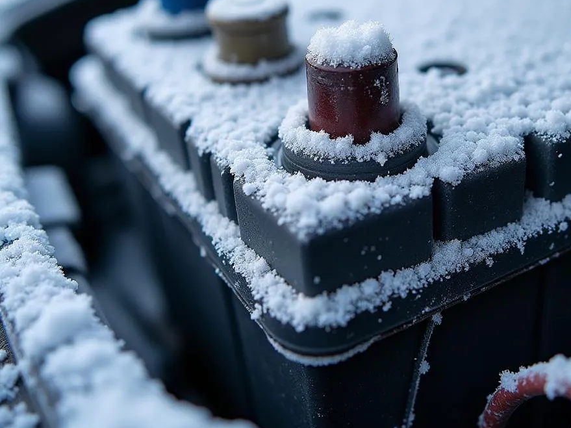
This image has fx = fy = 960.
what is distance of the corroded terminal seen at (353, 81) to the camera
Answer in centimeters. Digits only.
18.7
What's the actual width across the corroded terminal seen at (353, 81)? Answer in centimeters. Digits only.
1.7
